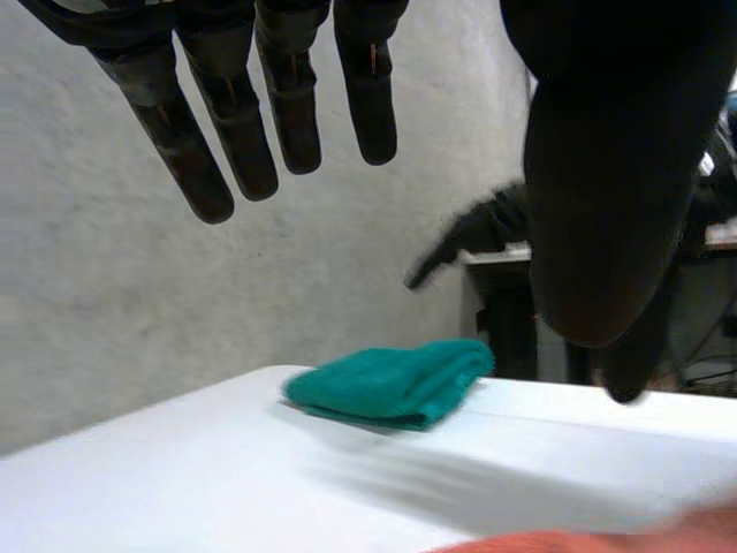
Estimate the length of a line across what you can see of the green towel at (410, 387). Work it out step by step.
Real size ≈ 22.1 cm
Opposite edges: (293, 402), (474, 380)
Size in pixels = √((474 − 293)² + (402 − 380)²) = 182 px
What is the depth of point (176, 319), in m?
0.695
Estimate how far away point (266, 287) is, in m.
0.852
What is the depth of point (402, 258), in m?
1.282
